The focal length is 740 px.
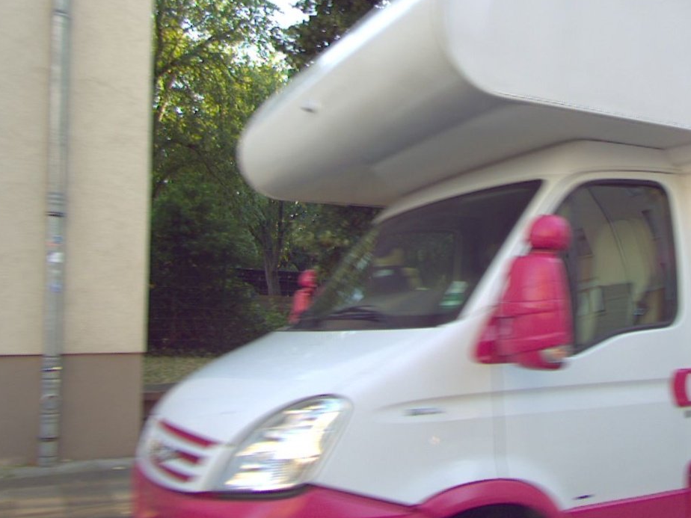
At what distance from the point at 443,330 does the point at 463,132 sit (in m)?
1.08

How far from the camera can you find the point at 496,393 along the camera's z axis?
2.68 metres

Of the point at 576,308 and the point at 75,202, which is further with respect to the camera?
the point at 75,202

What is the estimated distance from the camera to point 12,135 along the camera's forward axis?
6.01 meters

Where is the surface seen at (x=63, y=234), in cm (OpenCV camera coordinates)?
(-226, -19, 616)

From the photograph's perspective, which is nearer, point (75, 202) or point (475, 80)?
point (475, 80)

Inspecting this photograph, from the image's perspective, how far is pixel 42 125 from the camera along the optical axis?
6107mm

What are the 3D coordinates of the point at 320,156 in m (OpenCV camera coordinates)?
(-0.11, -0.47, 3.61)

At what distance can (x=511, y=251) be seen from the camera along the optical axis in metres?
2.37

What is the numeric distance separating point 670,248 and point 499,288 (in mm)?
1315

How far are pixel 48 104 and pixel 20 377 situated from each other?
208 centimetres

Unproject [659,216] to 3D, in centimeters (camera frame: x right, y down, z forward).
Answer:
(142, -19, 322)

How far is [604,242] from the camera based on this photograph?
11.3ft

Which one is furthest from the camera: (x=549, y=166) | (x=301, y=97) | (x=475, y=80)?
(x=301, y=97)

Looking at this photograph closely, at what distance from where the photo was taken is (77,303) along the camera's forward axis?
617cm

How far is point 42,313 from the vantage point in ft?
20.0

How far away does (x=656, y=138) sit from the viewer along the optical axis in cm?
322

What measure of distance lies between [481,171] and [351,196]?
1554 mm

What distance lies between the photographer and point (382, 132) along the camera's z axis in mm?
3133

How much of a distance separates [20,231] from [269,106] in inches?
131

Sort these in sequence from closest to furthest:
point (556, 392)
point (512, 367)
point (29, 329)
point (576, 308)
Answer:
1. point (512, 367)
2. point (556, 392)
3. point (576, 308)
4. point (29, 329)

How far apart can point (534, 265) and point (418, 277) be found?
0.46 m

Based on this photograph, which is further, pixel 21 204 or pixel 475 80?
pixel 21 204
